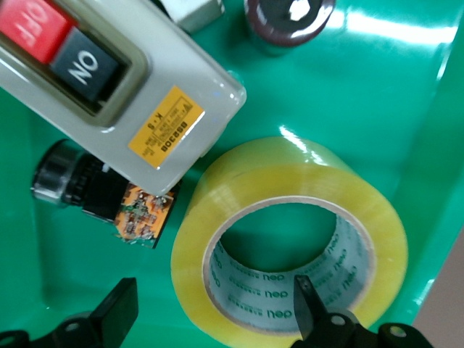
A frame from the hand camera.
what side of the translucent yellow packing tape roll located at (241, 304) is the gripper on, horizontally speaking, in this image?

left

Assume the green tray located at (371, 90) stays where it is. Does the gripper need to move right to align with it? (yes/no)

yes

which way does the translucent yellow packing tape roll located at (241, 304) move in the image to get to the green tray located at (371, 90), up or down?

up

